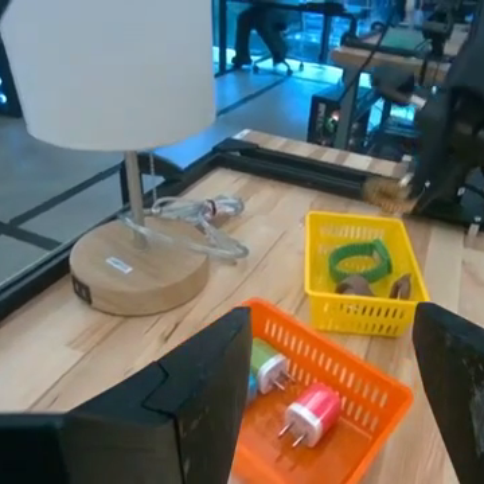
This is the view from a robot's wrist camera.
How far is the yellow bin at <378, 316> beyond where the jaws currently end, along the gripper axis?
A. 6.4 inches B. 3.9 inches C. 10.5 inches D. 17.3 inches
C. 10.5 inches
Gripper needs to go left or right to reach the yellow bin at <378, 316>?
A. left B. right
B. right
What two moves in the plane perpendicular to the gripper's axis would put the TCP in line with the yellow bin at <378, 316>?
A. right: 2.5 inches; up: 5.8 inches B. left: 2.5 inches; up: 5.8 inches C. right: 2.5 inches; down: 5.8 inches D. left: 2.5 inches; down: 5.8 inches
C. right: 2.5 inches; down: 5.8 inches
